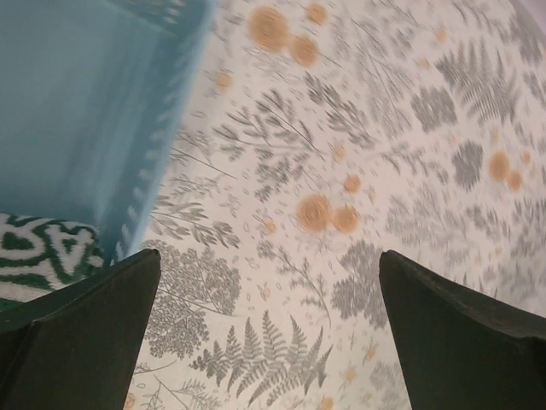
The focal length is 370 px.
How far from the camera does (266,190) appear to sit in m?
0.357

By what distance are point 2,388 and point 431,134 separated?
455mm

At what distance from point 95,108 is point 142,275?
0.209m

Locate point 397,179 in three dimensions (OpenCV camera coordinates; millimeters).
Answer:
(144, -29, 422)

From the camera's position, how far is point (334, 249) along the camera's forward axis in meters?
0.396

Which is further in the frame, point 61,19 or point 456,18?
point 456,18

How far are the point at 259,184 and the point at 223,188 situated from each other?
0.036 m

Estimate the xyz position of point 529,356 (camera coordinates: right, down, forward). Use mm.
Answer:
(44, 26, 62)

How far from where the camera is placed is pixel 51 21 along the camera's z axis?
270 mm

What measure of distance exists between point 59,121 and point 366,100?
0.954 feet

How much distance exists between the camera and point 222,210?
0.341 meters

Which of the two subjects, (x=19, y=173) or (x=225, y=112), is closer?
(x=19, y=173)

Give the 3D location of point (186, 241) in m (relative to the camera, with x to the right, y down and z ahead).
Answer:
(-0.078, 0.033, 0.331)

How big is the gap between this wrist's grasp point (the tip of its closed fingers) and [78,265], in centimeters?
15.0

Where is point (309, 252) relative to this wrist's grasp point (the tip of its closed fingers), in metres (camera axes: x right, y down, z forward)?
(0.039, 0.029, 0.234)

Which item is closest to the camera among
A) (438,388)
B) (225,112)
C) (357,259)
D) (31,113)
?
(438,388)

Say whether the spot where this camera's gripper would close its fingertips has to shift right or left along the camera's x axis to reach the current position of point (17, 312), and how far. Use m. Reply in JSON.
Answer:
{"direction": "left", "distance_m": 0.057}

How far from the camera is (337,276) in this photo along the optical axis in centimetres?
40.1

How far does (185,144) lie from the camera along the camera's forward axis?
32.2 centimetres

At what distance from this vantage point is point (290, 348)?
387mm

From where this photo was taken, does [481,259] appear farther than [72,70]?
Yes

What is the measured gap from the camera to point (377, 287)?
1.397ft

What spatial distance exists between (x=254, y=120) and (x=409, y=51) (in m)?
0.205

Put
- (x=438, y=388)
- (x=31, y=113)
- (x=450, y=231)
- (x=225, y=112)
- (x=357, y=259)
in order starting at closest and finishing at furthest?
(x=438, y=388)
(x=31, y=113)
(x=225, y=112)
(x=357, y=259)
(x=450, y=231)

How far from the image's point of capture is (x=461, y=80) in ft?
1.465

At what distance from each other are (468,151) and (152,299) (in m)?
0.451

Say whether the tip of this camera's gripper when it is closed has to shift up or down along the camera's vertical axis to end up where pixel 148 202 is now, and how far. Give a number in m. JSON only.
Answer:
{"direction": "up", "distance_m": 0.022}
